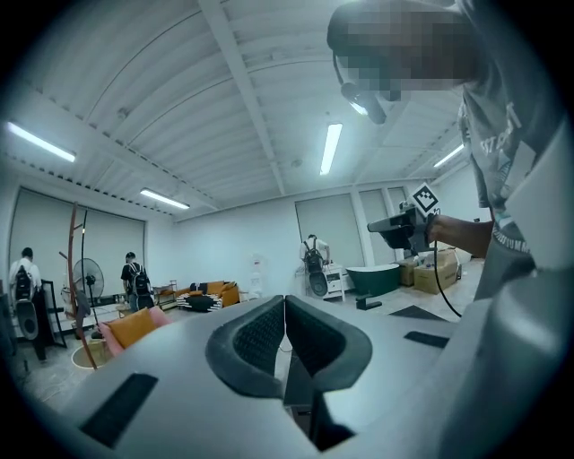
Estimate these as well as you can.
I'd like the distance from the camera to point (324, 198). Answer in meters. 3.623
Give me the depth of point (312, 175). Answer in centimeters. 303.0
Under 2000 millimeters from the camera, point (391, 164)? No.
